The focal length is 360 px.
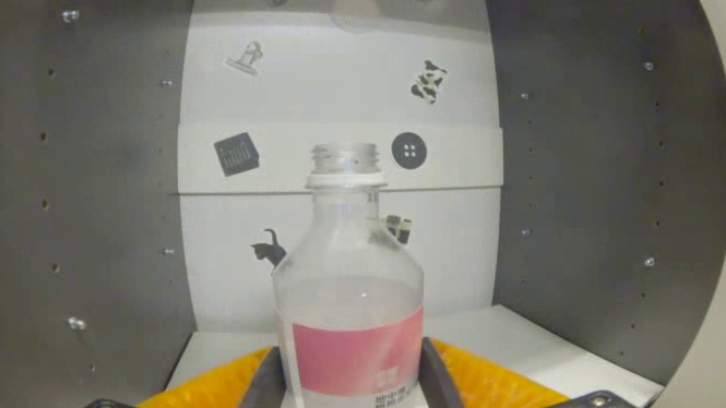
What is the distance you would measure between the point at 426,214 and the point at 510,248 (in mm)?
38

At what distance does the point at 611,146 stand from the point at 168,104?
5.10 inches

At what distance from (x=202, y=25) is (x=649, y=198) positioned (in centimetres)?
15.3

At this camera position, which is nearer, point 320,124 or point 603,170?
point 603,170

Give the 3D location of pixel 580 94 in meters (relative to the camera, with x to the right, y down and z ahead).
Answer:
(0.066, -0.036, 0.086)

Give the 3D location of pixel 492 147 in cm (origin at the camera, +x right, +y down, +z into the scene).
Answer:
(5.1, -2.4, 12.9)

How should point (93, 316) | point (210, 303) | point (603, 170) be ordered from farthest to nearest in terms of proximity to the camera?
1. point (210, 303)
2. point (603, 170)
3. point (93, 316)

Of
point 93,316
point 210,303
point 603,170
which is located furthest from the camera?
point 210,303

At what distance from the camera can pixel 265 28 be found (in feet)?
0.351

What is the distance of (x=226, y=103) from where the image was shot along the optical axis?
10.6 cm

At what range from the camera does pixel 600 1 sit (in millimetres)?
66

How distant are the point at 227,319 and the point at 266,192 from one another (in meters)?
0.055

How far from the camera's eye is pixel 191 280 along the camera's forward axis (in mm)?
110

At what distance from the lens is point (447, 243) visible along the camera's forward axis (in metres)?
0.129

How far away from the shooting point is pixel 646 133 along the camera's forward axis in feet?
0.212

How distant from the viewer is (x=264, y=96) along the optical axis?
10.9 centimetres

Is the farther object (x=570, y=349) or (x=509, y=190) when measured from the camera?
(x=509, y=190)

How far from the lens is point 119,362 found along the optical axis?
5.1cm

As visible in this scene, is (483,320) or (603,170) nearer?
(603,170)

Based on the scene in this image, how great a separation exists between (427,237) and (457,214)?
1.5 centimetres

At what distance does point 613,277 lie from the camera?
0.078m

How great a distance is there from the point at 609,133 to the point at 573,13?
0.045 meters

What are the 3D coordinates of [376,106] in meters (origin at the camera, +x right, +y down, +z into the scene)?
(0.005, -0.039, 0.118)
